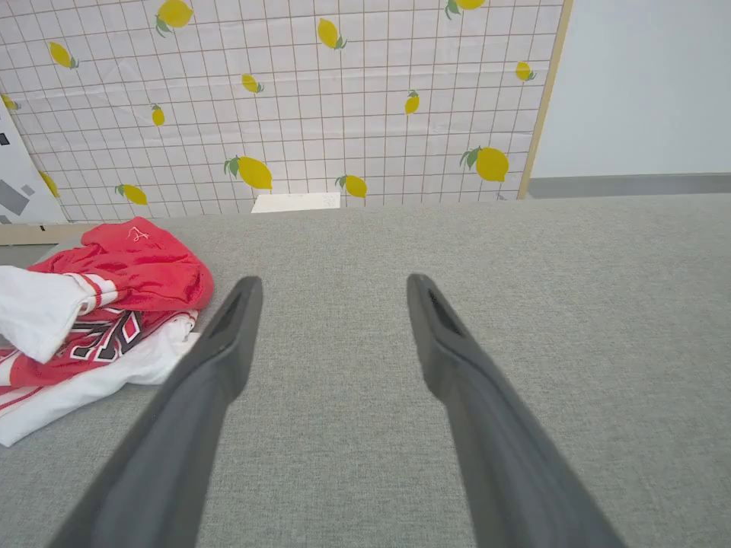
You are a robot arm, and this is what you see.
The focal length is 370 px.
the garment seen at (87, 319) distance from viewpoint = 22.7 centimeters
estimated 3D distance, the garment seen at (87, 319) to the spot at (705, 180) = 157.7 centimeters
the spot at (374, 118) minus the spot at (505, 280) depth = 50.7 centimeters
farther from lens, the spot at (378, 293) or the spot at (51, 184) = the spot at (51, 184)
the spot at (705, 180) observed depth = 118.9 centimeters
measured depth of the spot at (684, 369) = 25.9 centimeters
